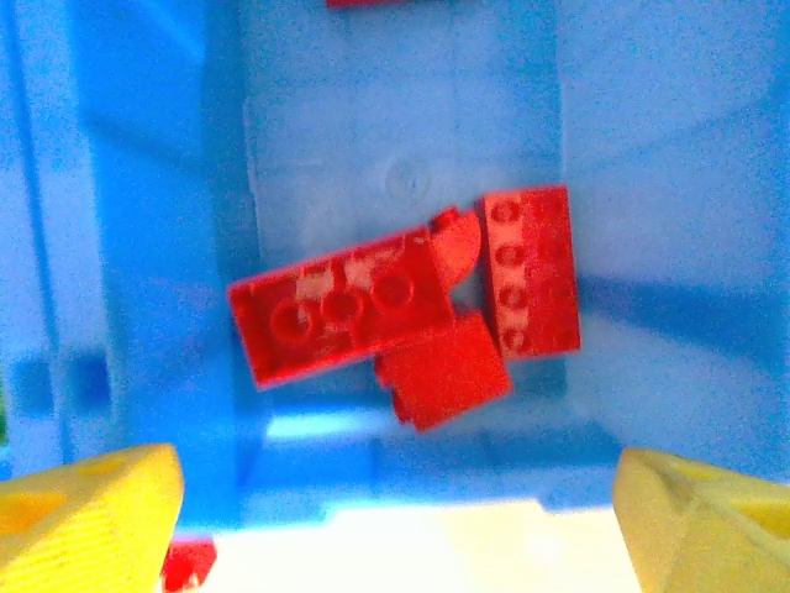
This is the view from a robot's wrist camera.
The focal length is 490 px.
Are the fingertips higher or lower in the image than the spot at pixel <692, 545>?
Higher.
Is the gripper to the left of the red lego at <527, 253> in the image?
Yep.
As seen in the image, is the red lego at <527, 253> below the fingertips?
Nope.
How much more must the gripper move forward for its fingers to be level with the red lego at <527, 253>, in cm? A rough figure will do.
10 centimeters.
